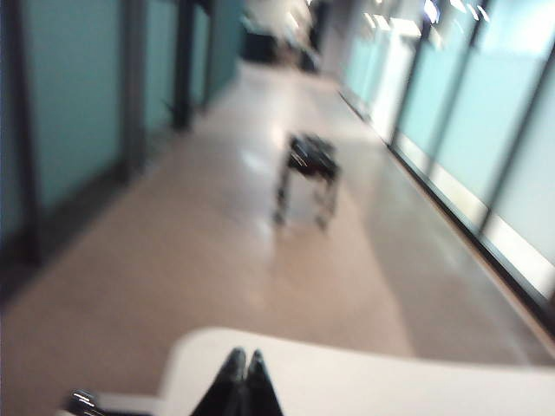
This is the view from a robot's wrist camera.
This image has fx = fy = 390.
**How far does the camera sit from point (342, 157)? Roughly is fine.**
~410 centimetres

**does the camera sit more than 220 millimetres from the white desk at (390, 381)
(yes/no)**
yes

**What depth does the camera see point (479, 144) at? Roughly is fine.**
~278 centimetres

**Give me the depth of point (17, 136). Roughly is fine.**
~144 centimetres

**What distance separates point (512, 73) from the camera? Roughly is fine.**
~250 centimetres

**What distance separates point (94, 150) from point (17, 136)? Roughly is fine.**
~66 centimetres

